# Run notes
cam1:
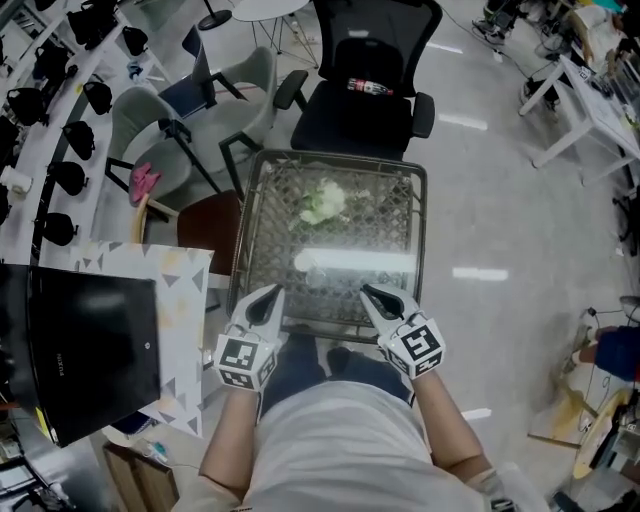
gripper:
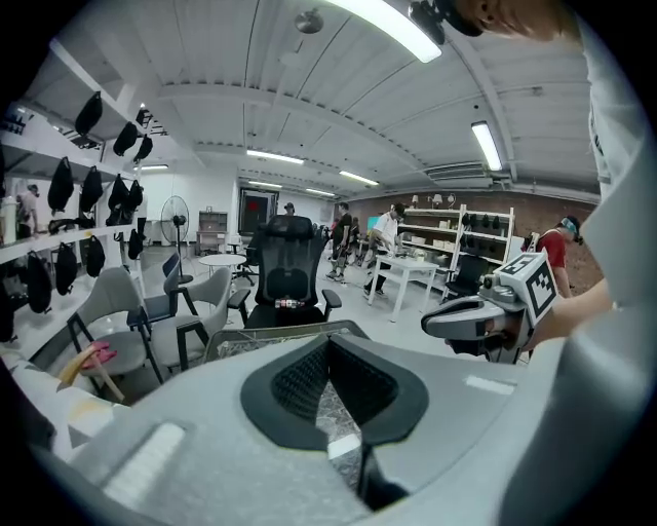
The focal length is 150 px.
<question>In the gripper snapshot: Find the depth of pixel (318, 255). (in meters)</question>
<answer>1.20 meters</answer>
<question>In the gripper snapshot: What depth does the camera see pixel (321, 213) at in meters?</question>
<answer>5.13 meters</answer>
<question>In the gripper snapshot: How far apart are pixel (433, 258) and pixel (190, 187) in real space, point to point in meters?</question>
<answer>6.67 meters</answer>
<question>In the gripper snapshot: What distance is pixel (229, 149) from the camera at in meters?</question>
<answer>2.85 meters</answer>
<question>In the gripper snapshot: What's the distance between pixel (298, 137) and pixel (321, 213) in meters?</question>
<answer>2.65 meters</answer>
